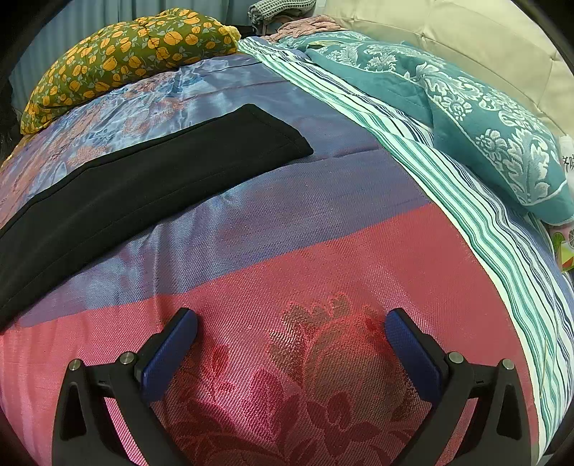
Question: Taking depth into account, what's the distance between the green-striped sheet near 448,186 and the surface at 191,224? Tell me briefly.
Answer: Approximately 8.2 in.

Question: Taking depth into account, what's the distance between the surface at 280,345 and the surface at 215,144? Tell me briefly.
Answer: Approximately 6.4 in.

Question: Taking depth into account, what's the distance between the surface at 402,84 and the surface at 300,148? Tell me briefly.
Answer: Approximately 8.7 in.

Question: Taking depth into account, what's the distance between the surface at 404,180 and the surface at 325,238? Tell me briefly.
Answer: Approximately 3.7 in.

